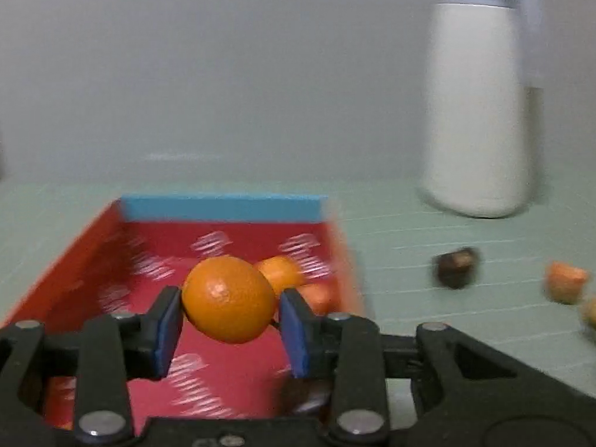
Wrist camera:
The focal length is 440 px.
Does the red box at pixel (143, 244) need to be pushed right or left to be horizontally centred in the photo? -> right
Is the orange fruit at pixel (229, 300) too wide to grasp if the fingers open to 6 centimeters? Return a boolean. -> false
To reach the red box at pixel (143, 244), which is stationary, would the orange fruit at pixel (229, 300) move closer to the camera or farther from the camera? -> farther
